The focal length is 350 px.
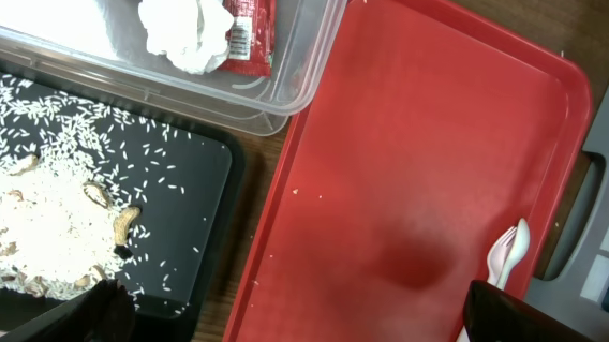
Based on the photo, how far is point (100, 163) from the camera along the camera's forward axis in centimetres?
27.9

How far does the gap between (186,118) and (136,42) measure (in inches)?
2.74

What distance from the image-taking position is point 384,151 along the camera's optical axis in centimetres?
33.5

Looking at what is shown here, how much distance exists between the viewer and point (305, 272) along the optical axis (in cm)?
32.9

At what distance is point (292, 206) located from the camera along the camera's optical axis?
0.320 metres

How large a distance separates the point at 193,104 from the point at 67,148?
10.5 centimetres

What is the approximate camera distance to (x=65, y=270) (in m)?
0.280

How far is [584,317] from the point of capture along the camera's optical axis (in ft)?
1.107

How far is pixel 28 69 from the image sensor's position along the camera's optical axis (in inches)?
10.28

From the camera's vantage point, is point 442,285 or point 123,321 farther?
point 442,285

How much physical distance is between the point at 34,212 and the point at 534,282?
1.634 feet

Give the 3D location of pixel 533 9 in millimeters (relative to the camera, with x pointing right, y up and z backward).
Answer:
(235, 166, -360)

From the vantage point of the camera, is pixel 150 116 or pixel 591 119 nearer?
pixel 150 116

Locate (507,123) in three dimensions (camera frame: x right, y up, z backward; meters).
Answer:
(0.211, 0.049, -0.363)

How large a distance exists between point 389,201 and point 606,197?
22.2 centimetres

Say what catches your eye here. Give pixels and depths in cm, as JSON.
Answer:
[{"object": "red wrapper", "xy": [247, 20], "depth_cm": 27.8}]

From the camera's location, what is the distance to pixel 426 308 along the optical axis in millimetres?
365

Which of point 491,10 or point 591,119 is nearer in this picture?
point 491,10
